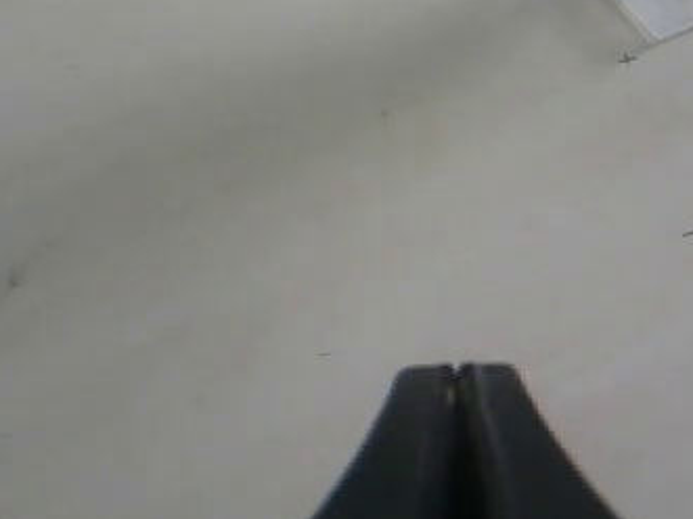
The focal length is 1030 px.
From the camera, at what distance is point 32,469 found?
0.411 m

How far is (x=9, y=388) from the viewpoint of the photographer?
433mm

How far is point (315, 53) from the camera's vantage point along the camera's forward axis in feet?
1.701

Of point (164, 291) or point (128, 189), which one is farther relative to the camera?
point (128, 189)

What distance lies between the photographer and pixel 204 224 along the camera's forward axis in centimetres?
46.6

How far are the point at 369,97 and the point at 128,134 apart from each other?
117 millimetres

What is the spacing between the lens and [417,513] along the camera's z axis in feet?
0.282

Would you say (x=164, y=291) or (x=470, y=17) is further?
(x=470, y=17)

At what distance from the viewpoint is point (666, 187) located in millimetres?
440

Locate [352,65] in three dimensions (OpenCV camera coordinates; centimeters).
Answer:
(0.3, -9.7, 51.0)

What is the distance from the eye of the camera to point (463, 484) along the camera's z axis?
98 millimetres

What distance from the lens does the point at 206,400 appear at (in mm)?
415

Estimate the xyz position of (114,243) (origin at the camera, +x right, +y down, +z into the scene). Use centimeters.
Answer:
(-10.1, -0.8, 46.7)

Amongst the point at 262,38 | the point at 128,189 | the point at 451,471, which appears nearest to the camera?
the point at 451,471

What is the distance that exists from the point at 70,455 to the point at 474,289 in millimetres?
168

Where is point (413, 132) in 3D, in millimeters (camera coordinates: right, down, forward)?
(31, -59, 479)

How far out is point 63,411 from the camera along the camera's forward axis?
0.423 metres

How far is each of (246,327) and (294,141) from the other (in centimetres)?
10.1

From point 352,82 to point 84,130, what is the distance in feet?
0.430

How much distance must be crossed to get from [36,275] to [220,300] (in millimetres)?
84

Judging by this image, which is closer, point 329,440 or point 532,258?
point 329,440

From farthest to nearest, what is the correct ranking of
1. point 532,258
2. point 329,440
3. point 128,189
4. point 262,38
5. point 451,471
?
point 262,38
point 128,189
point 532,258
point 329,440
point 451,471
